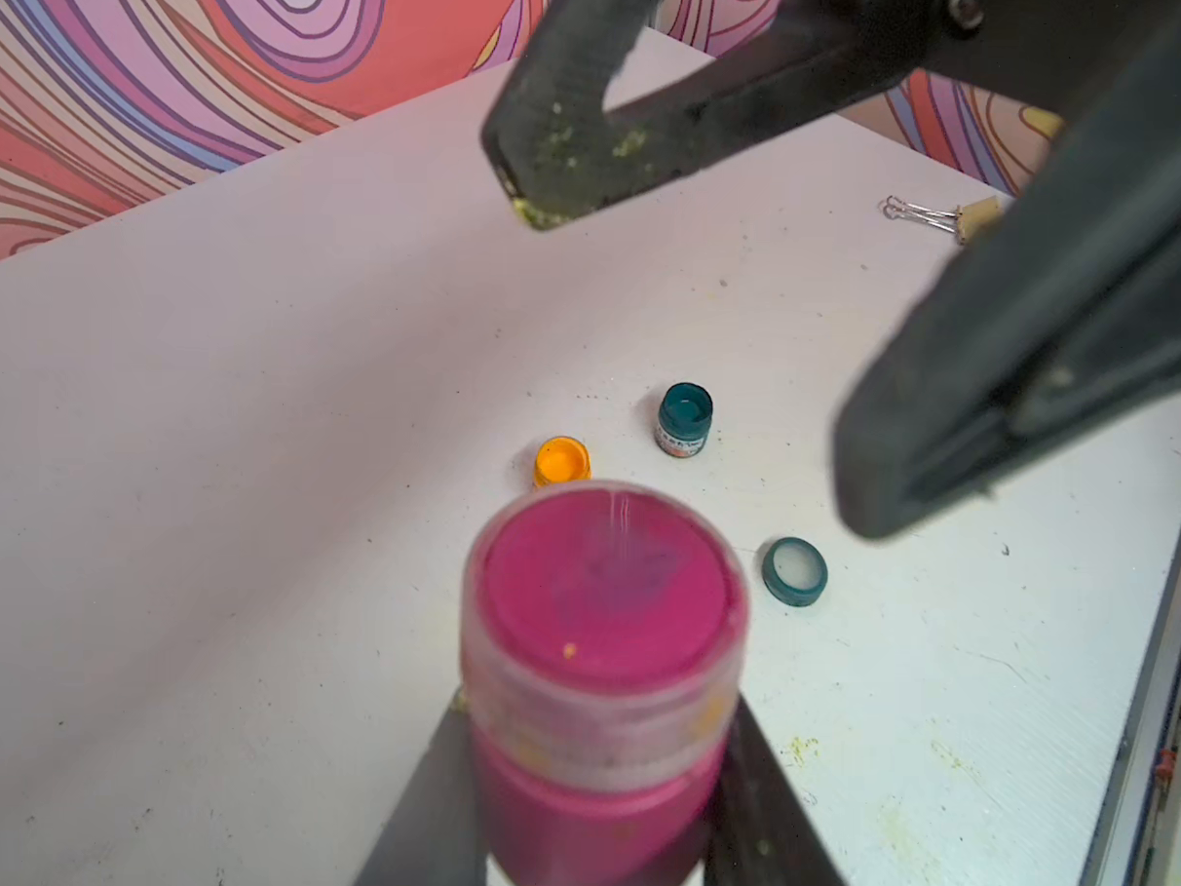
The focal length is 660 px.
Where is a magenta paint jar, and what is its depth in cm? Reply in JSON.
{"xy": [612, 551], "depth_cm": 8.1}
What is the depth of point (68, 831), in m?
0.267
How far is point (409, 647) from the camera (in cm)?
32.3
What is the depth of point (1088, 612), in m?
0.362
